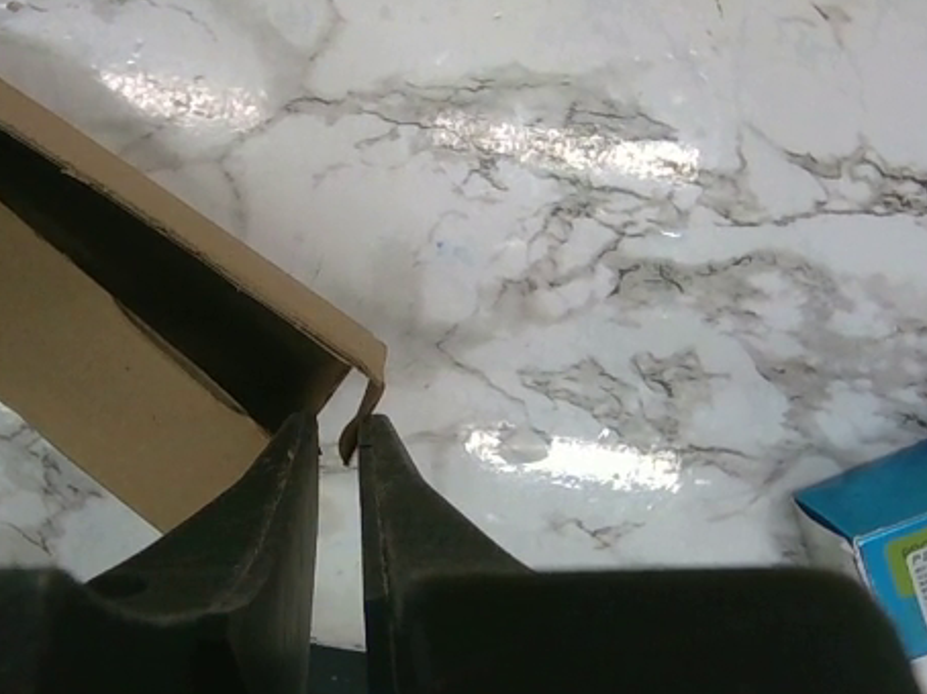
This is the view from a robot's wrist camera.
The straight-line distance between the gripper tips and the box at (921,523) is 21.9 centimetres.
